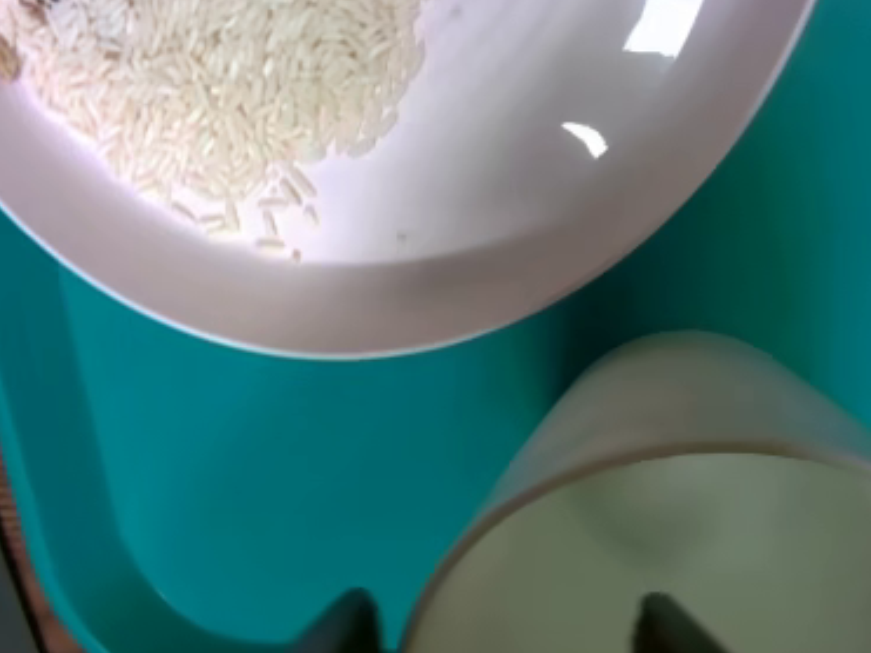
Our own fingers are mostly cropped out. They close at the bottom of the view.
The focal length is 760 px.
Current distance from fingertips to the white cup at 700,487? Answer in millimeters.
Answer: 78 millimeters
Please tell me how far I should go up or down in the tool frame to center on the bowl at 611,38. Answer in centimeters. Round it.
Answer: 7 centimeters up
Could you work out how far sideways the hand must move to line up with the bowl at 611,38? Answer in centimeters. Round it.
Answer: 2 centimeters to the right
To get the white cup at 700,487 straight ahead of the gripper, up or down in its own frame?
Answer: Down
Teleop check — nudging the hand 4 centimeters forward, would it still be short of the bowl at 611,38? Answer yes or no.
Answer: Yes
